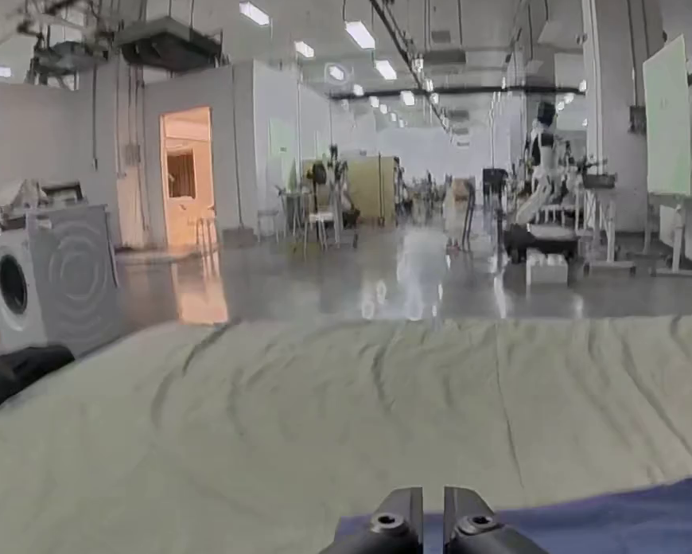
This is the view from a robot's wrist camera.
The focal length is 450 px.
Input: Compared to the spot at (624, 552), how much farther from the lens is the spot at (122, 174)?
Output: The spot at (122, 174) is farther by 6.77 m.
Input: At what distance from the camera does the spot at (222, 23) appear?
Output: The spot at (222, 23) sits about 6.90 m away.
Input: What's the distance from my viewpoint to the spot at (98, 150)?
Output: About 6.92 m from the camera.
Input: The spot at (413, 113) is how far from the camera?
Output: About 7.32 m.
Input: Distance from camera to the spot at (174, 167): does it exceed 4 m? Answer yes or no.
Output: yes
